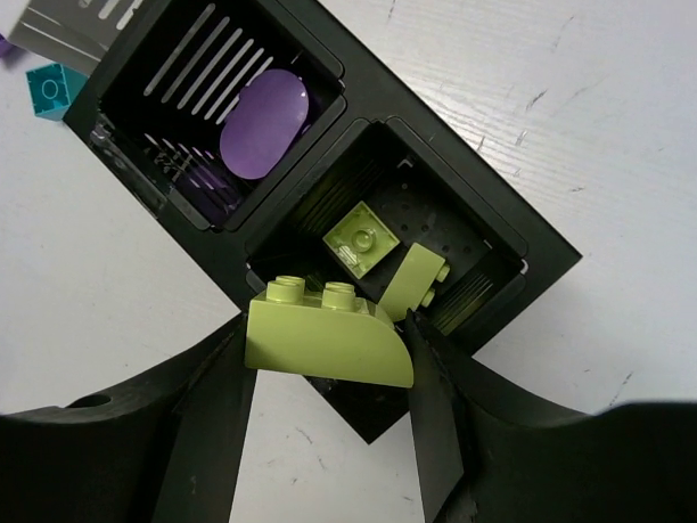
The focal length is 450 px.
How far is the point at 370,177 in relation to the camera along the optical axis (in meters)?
0.235

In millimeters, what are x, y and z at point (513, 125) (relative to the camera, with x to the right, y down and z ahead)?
(101, -83, 273)

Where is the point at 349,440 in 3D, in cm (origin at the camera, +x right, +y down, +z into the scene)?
(0.0, 12.7, 31.3)

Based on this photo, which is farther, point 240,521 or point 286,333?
point 240,521

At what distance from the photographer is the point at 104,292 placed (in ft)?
1.132

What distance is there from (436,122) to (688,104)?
19.4 cm

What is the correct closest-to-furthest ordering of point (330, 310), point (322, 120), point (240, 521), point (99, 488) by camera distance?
1. point (99, 488)
2. point (330, 310)
3. point (322, 120)
4. point (240, 521)

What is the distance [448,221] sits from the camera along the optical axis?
10.35 inches

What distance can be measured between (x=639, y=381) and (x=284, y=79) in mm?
277

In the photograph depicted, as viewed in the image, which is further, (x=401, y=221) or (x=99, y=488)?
(x=401, y=221)

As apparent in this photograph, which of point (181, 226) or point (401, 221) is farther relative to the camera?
point (401, 221)

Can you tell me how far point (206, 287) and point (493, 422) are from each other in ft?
0.963

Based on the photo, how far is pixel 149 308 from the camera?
1.108ft

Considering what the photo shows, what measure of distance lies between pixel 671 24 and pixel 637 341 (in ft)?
0.604

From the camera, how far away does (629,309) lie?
0.268 meters

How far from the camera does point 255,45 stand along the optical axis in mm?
230

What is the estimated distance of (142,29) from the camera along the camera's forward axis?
0.585 feet

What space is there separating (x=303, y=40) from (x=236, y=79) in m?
0.087

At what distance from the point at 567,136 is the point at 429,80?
91 mm

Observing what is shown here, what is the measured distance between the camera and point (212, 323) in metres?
0.328

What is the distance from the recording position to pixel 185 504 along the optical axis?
0.082 metres

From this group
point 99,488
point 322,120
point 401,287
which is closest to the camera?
point 99,488

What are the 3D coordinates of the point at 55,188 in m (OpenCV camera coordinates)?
(-0.228, -0.057, 0.346)
